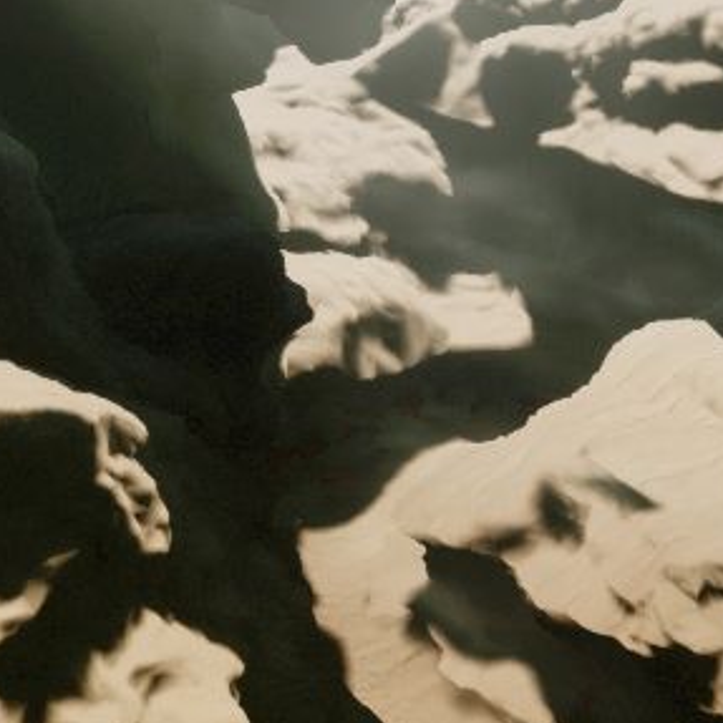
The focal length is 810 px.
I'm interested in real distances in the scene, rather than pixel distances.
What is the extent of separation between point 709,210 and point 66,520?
3391 centimetres

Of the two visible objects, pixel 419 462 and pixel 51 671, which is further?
pixel 419 462

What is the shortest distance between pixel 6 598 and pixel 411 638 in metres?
15.3

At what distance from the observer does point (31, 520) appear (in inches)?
416

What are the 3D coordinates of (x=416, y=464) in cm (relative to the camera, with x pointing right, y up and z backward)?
(251, -474, -3536)

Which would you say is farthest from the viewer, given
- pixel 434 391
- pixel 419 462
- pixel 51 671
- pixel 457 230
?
pixel 457 230

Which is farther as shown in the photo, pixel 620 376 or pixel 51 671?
pixel 620 376

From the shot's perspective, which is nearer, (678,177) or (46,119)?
(46,119)

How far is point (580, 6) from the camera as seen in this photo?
54.2m

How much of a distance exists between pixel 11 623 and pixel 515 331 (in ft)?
117

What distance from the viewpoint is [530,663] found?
68.6ft

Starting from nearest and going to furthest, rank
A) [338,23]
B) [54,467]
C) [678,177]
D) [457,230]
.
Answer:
[54,467] → [678,177] → [457,230] → [338,23]

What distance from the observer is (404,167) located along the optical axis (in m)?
48.9

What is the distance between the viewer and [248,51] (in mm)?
34013

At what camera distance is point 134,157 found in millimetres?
27127

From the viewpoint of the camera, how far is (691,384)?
2632 cm

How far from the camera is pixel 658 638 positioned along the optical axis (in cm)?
1805

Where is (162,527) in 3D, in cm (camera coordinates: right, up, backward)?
(-309, -266, -1245)

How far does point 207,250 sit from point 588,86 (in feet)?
105

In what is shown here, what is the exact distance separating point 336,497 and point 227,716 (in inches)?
883

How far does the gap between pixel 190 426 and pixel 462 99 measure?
38149mm

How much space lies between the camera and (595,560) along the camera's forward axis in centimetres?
2110

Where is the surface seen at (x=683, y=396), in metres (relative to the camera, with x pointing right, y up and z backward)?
(10.47, -1.27, -25.88)
